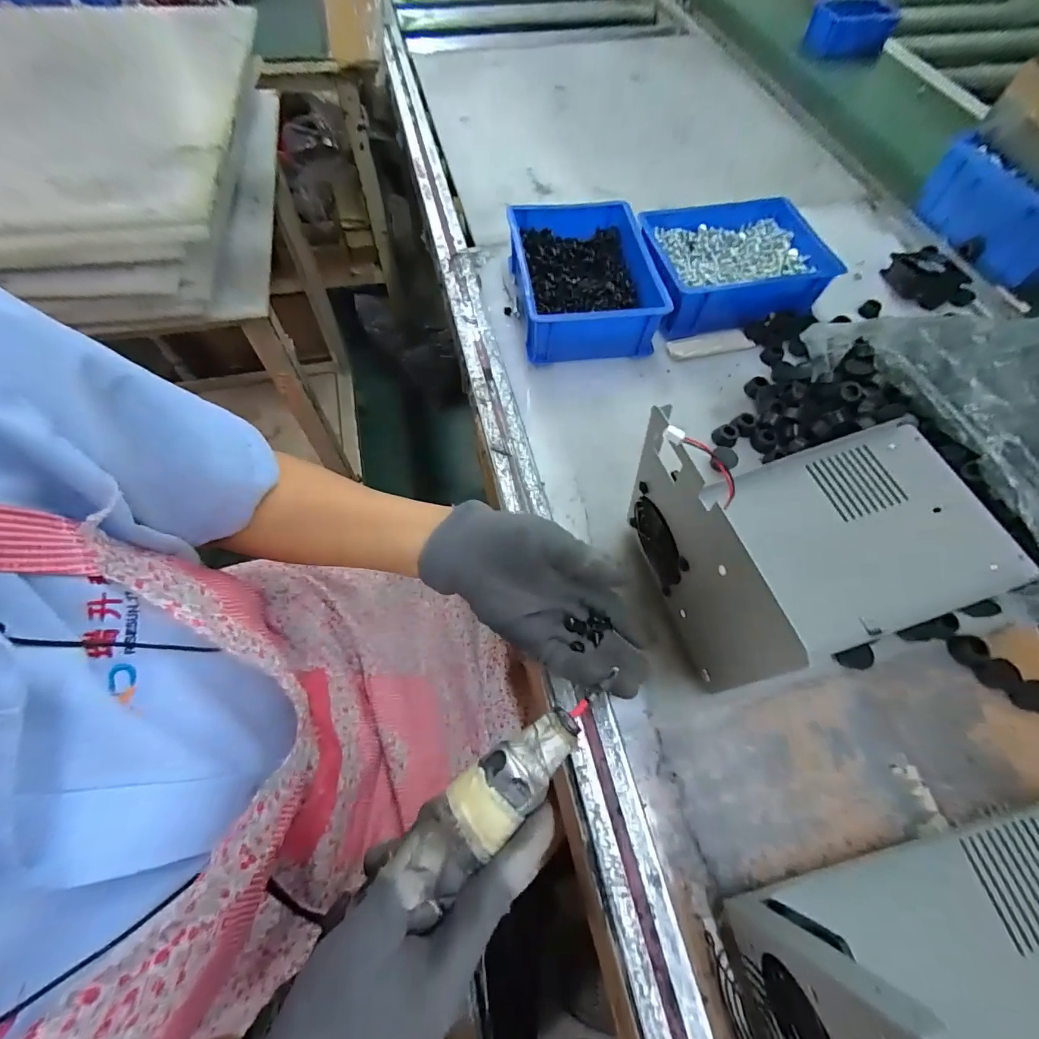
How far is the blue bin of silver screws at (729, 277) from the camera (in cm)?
54.5
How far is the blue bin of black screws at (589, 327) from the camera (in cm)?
52.5
